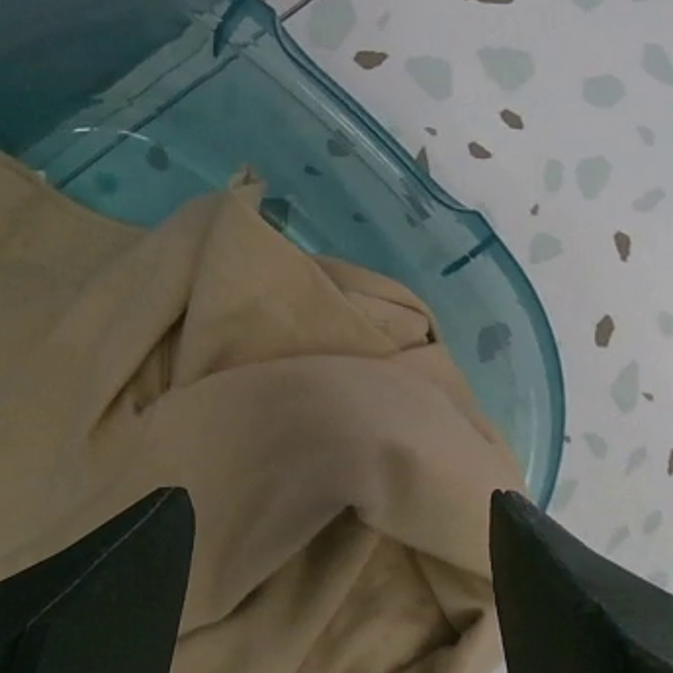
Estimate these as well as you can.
1. Should a person facing the camera turn left to look at the tan t-shirt @ 134,413?
(A) yes
(B) no
(B)
2. If this photo were rotated a quarter turn clockwise, which part would the translucent basket @ 92,22 end up in, bottom or top?
(A) top
(B) bottom
(A)
